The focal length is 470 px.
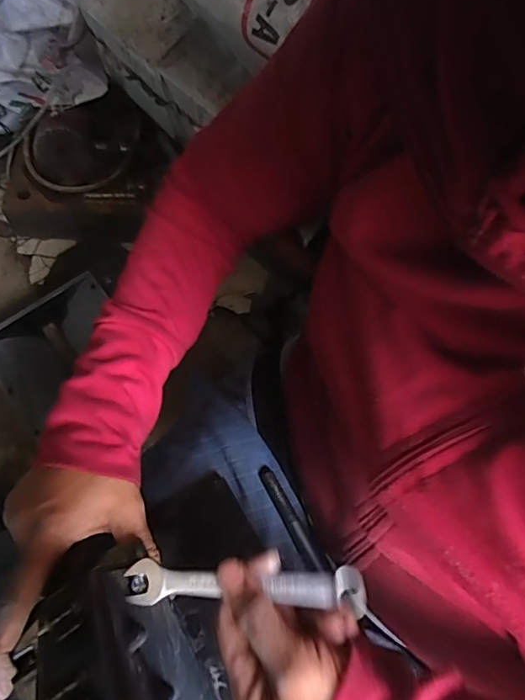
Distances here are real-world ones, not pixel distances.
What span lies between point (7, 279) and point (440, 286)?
2.975ft

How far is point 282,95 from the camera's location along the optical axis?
0.853ft

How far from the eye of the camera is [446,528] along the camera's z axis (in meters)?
0.220

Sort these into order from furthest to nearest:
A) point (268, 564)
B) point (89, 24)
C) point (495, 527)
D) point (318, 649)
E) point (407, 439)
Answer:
point (89, 24) → point (268, 564) → point (318, 649) → point (407, 439) → point (495, 527)

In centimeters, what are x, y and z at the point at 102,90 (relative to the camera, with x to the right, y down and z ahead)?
(-31.8, -51.4, 87.3)

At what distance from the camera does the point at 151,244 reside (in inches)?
14.08

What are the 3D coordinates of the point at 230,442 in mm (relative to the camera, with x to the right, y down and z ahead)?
(-28, 74, 398)

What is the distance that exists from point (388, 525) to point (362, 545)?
0.059 meters

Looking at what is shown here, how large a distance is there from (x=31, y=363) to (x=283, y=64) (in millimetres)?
685

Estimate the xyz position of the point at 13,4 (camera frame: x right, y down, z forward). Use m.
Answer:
(-0.417, -0.578, 0.718)

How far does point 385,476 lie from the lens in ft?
0.764

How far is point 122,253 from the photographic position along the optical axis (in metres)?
0.954

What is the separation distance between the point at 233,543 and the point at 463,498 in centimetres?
20.7

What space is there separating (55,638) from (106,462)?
0.106m

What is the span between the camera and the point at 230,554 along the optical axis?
0.364 meters

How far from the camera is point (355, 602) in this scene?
0.919 feet

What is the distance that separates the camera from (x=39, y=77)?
31.88 inches

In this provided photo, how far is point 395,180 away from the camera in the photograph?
0.655 feet

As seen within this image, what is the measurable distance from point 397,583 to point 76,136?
2.863 feet

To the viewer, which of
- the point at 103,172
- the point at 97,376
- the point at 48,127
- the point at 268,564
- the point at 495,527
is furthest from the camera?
the point at 103,172

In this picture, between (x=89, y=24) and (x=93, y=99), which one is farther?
(x=93, y=99)

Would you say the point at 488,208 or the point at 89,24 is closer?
the point at 488,208

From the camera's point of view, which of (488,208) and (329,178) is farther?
(329,178)
